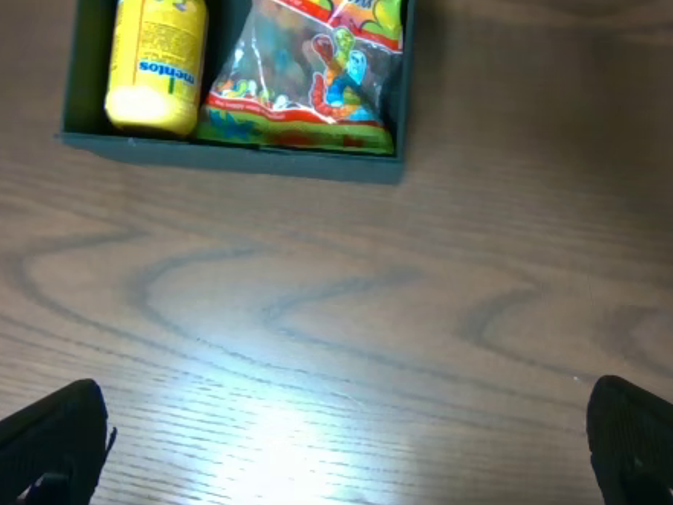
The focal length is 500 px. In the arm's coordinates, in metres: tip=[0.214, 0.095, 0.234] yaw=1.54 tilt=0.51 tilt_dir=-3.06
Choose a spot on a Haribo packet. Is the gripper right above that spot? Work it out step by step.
Haribo packet: pixel (293, 95)
Going straight down, the gripper lands at: (363, 316)
Gap right in the picture ≈ -0.042 m
Gap up in the picture ≈ 0.141 m
Picture right, in the arm's axes = (cos(yaw), sin(yaw)) = (cos(1.54), sin(1.54)) = (0.031, 1.000)
Picture up, in the arm's axes = (-sin(yaw), cos(yaw)) = (-1.000, 0.031)
Move = gap right × picture right + gap up × picture up = -0.042 × (0.031, 1.000) + 0.141 × (-1.000, 0.031) = (-0.142, -0.038) m
Goal = tip + move = (0.214, 0.095) + (-0.142, -0.038) = (0.072, 0.057) m
Length of the move = √((-0.142)² + (-0.038)²) = 0.147 m
Lined up (within 0.02 m)? 0.147 ≥ 0.02, so no
